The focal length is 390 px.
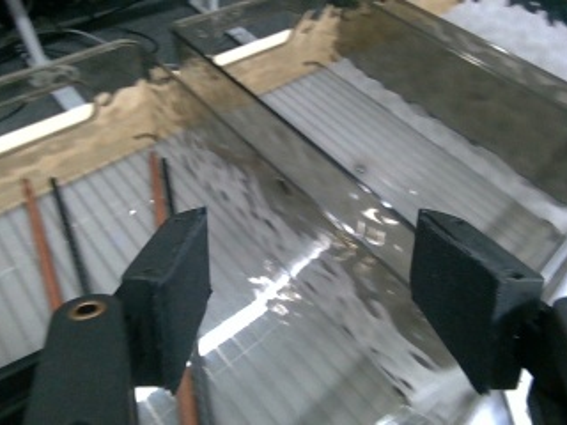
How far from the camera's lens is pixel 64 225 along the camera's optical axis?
0.234m

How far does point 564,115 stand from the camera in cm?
25.0

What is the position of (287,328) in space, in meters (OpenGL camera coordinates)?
(0.002, -0.064, -0.212)

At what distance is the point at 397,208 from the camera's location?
0.273 m

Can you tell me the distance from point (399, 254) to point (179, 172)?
6.36 inches

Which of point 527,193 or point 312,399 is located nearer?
point 312,399

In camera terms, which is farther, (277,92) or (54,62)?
(277,92)

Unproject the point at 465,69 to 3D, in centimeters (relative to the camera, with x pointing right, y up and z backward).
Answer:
(13.1, 10.3, -27.7)

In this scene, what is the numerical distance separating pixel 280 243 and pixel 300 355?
6.1 centimetres

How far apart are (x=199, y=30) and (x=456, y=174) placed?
21.7 cm

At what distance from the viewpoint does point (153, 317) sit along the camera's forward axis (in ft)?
0.227

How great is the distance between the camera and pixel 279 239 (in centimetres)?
21.9

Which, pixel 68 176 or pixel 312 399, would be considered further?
pixel 68 176

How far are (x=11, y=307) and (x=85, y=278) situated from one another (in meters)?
0.039

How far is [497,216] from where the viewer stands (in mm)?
277

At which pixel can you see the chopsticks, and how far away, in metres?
[39,241], 0.225 metres

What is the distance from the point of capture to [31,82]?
0.210 m

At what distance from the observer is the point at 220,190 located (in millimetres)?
246
